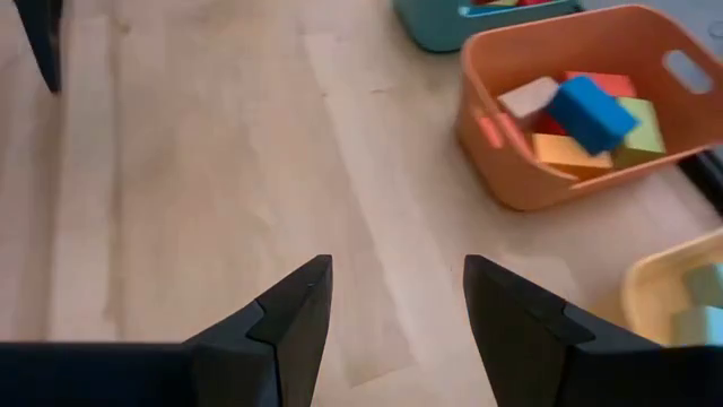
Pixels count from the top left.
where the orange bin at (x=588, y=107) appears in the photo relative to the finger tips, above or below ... Above
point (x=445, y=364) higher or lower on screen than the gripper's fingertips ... Lower
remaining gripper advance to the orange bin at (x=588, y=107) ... 20 centimeters
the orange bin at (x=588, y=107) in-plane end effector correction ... Right: 17 centimeters, up: 3 centimeters
